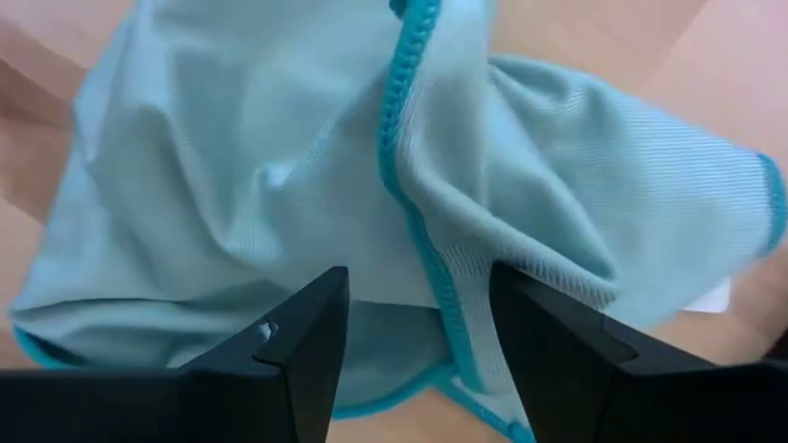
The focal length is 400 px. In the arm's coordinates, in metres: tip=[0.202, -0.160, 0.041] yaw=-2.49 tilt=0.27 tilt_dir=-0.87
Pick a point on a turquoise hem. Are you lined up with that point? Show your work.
Turquoise hem: at (413, 196)
Where the gripper would land: (430, 289)
Gap right in the image: about -0.004 m
Gap up in the image: about 0.026 m
Image right, in the arm's axes = (cos(yaw), sin(yaw)) = (cos(-2.49), sin(-2.49)) = (-0.795, -0.606)
Image up, in the arm's axes = (-sin(yaw), cos(yaw)) = (0.606, -0.795)
Move = gap right * image right + gap up * image up = -0.004 * (-0.795, -0.606) + 0.026 * (0.606, -0.795) = (0.019, -0.018) m
New position = tip + move = (0.202, -0.160) + (0.019, -0.018) = (0.221, -0.178) m
Distance to move = sqrt(0.019^2 + (-0.018)^2) = 0.026 m
Lined up (within 0.02 m)? 0.026 >= 0.02, so no
